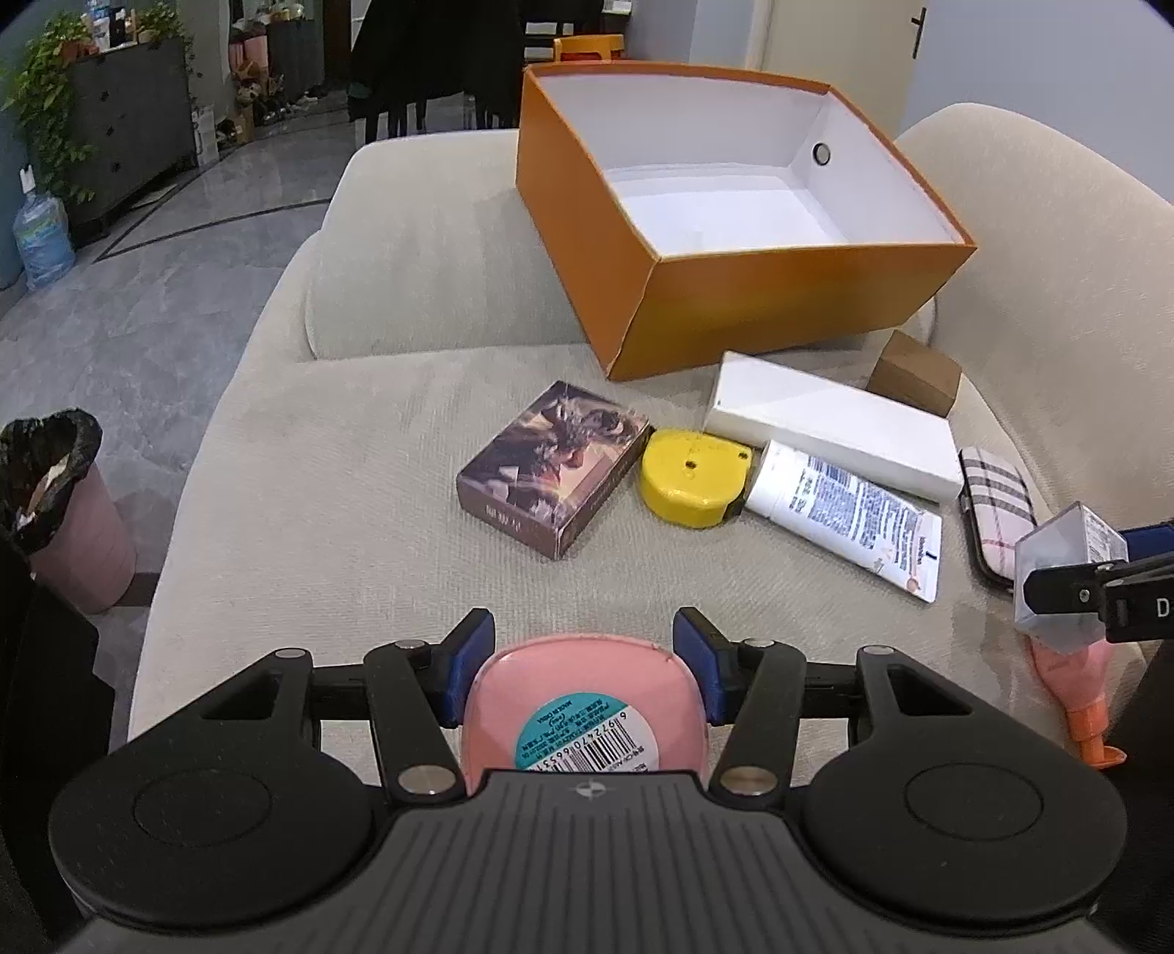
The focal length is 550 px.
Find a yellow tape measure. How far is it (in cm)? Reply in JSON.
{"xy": [694, 478], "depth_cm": 24.2}
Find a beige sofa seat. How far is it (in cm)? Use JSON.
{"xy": [353, 470], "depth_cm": 25.4}
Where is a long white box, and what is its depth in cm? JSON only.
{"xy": [837, 434], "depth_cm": 25.7}
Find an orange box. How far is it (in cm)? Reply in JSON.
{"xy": [793, 309], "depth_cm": 30.2}
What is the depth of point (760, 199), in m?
0.415
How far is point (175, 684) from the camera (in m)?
0.175
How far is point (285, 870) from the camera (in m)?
0.040
